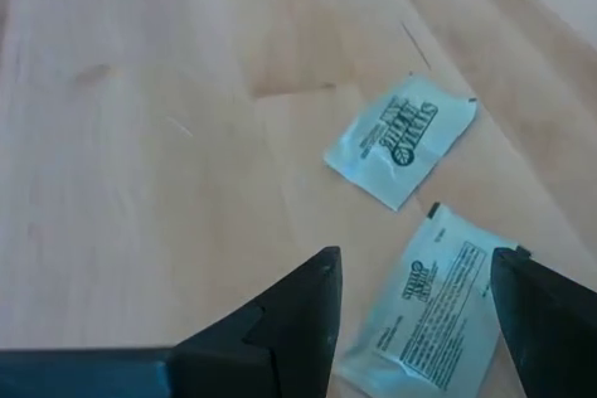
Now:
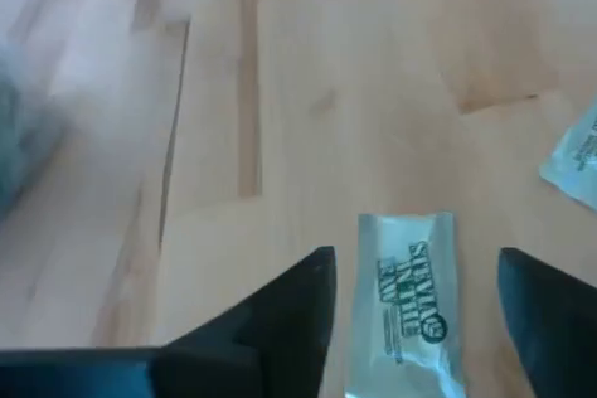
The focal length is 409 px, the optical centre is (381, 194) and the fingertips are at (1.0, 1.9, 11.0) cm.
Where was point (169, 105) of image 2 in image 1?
out of view
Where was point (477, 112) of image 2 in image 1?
[270, 97]
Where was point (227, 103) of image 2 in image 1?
out of view
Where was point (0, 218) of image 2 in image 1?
out of view
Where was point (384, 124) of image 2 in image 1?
[163, 106]
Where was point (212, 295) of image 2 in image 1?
out of view
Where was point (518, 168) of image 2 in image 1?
[304, 155]
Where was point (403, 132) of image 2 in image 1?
[184, 116]
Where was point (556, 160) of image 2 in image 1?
[342, 147]
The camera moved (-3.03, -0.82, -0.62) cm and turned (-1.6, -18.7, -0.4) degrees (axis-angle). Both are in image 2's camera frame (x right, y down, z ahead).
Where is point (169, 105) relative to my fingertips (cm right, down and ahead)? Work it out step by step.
Same point in image 1: out of view, so can't triangulate
Depth by eye ~ 21.1 cm
Right of the camera = (x - centre x) * depth / focal length = (169 - 381) * 21.1 / 409 = -10.9 cm
Down from the camera = (y - centre y) * depth / focal length = (105 - 194) * 21.1 / 409 = -4.6 cm
Offset = (right, down, depth) - fingertips = (-10.9, -4.6, 21.1) - (1.0, 1.9, 11.0) = (-11.9, -6.5, 10.1) cm
Would the fingertips close on that exact spot? no
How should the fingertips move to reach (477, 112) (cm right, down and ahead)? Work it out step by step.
Same point in image 1: (270, 97)
Lens distortion: small
Without the rotation = (270, 97) rotated by (1.6, 18.7, 0.4) degrees = (407, 88)
Parallax in x = 407 - 477 = -70 px
Pixels from centre = 407 - 381 = 26 px
Depth = (focal length * move right - pixels from centre * move ahead) / parallax = (409 * (-3.03) - 26 * (-0.62)) / (-70) = (-1239.27 - (-16.12)) / (-70) = -1223.15 / (-70) = 17.5 cm
Right of the camera = (x - centre x) * depth / focal length = (477 - 381) * 17.5 / 409 = 4.1 cm
Down from the camera = (y - centre y) * depth / focal length = (112 - 194) * 17.5 / 409 = -3.5 cm
Offset = (right, down, depth) - fingertips = (4.1, -3.5, 17.5) - (1.0, 1.9, 11.0) = (3.1, -5.4, 6.5) cm
Would the fingertips close on that exact spot? no
